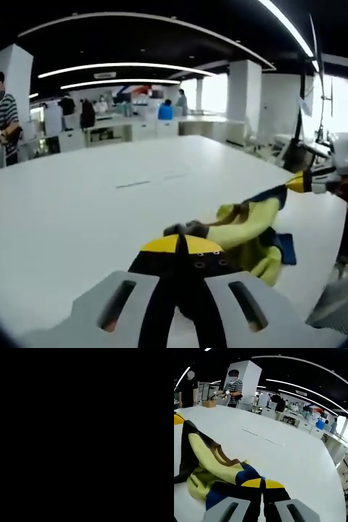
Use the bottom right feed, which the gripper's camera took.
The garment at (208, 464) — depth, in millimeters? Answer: 136 millimeters
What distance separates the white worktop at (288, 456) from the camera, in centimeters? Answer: 37.7 centimeters
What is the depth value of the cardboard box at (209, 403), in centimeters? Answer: 103.1 centimeters
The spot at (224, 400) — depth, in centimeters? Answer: 139.2 centimeters
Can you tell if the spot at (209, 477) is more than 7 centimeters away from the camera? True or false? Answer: true
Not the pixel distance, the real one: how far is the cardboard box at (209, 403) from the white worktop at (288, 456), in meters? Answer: 1.325 meters
